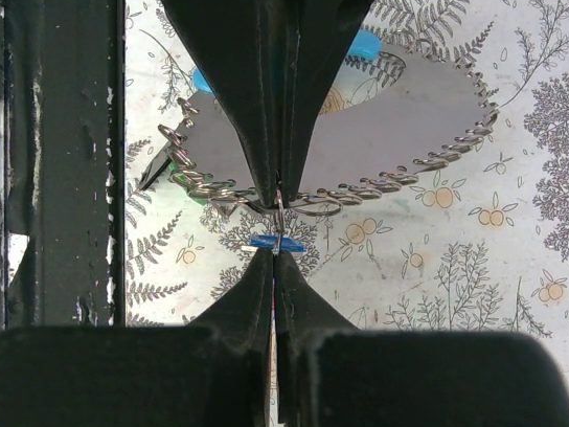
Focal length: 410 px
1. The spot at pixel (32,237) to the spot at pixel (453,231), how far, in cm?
25.3 centimeters
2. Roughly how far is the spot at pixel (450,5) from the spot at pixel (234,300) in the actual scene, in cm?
24.9 centimeters
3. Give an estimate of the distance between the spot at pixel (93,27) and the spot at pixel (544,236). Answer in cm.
30.6 centimeters
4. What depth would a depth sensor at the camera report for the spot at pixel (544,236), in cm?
26.0 centimeters
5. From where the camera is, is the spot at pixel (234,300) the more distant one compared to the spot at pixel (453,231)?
Nope
